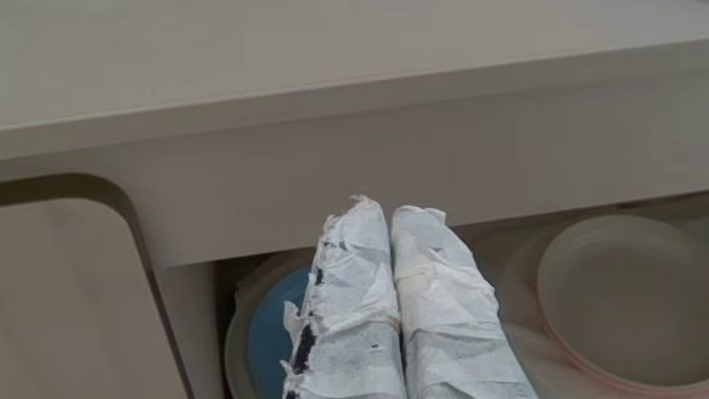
**Question:** Is the separation between the spot at pixel (108, 245) and the camera under 17cm?
**Answer:** No.

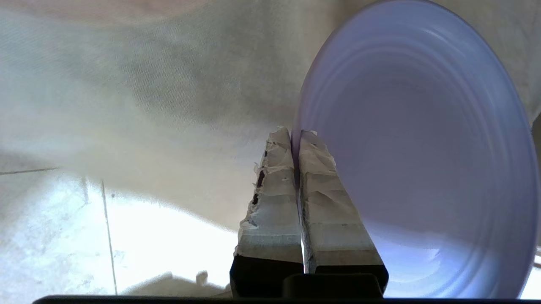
**Question:** Is the separation between the spot at pixel (80, 272) and the camera under 70cm?
**Answer:** Yes.

